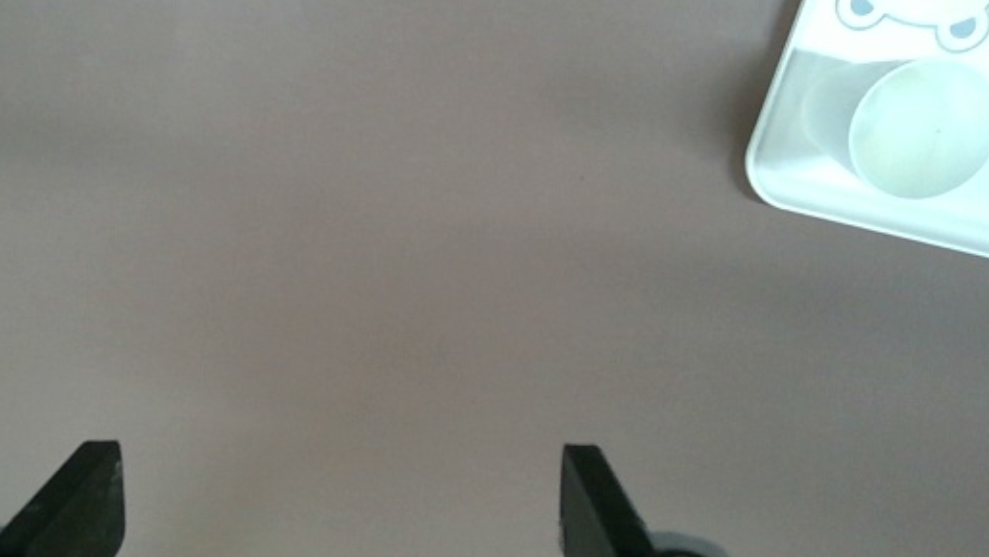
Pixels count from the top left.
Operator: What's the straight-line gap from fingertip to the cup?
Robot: 40.3 cm.
